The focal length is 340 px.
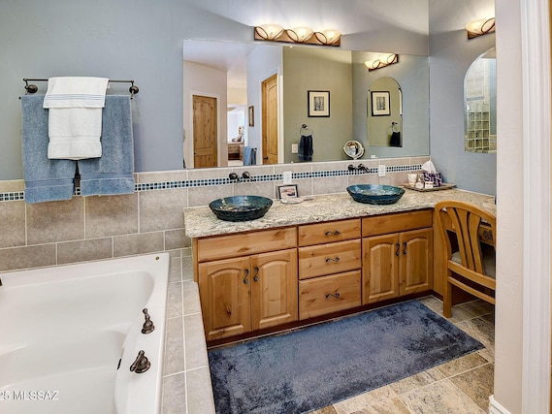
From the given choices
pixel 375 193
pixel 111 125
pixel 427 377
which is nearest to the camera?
pixel 427 377

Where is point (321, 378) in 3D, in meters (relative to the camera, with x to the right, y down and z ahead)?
(0.26, 0.96, 1.89)

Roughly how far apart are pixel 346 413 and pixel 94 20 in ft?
9.08

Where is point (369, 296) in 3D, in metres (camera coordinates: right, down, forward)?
(0.70, 0.67, 2.51)

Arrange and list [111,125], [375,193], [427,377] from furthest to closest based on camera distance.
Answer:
[375,193] → [111,125] → [427,377]

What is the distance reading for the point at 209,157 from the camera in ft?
8.54

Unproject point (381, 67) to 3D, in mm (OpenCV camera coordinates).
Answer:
(978, -1289, 3087)

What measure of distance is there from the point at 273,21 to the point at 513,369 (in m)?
2.72

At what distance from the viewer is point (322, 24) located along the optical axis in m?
2.84

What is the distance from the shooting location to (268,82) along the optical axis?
274cm

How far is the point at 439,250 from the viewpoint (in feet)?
8.47

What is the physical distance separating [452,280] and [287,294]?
3.91 feet

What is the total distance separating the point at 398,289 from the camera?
2.60m

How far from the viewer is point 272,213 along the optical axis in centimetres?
235

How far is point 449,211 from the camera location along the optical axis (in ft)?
7.29

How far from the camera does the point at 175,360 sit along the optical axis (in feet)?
4.64

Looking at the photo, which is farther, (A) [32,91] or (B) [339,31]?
(B) [339,31]

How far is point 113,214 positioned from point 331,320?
1.72m

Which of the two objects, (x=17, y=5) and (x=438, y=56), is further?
(x=438, y=56)

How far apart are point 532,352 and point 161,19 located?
2.80 metres

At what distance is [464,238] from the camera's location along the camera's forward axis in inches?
85.3

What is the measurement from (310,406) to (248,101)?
213 centimetres

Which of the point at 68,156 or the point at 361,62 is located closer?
the point at 68,156
